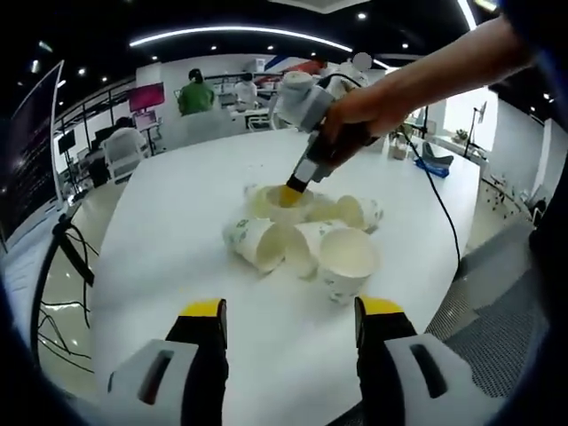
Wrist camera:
estimated depth of the surface at column 248, row 275 (cm) ... 25.9
sensor-to-surface at column 196, row 355 distance (cm) ... 5.0
the surface at column 396, row 257 vs the surface at column 315, row 303 closest ... surface at column 315, row 303
